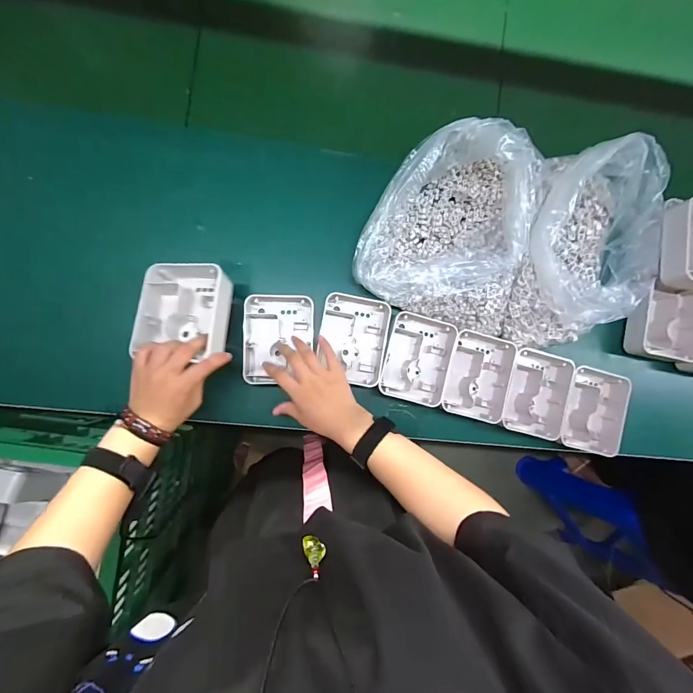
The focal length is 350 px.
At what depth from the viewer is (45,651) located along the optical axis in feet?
0.74

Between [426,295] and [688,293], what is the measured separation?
45.1 centimetres

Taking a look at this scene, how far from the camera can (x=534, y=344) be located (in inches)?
21.60

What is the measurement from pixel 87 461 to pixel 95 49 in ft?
2.64

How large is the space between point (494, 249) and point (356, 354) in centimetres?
26.2

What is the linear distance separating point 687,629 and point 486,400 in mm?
875

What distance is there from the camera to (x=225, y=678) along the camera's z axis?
0.584 ft

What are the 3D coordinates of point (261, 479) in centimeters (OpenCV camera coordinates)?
(-12.0, 18.8, 48.9)

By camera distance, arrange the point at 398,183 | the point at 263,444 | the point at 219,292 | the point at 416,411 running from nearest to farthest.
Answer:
the point at 219,292, the point at 398,183, the point at 416,411, the point at 263,444

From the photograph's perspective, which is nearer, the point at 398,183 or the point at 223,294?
the point at 223,294

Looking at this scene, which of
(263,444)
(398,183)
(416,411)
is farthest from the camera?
(263,444)

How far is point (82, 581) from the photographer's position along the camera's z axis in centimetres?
28.7

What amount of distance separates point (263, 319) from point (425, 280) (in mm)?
247

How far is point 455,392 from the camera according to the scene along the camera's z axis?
54.9cm

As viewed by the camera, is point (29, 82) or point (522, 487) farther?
point (522, 487)

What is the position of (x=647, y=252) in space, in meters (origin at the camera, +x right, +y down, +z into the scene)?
(0.467, -0.146, 0.538)

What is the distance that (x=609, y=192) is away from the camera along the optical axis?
554 millimetres

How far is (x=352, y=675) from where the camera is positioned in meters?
0.18

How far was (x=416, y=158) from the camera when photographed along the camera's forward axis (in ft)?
1.54

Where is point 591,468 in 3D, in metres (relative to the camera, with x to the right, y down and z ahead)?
(0.749, 0.374, 1.058)

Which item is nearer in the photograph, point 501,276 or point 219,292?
point 219,292

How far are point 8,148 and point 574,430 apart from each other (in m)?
0.96

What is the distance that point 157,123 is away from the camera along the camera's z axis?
2.351ft
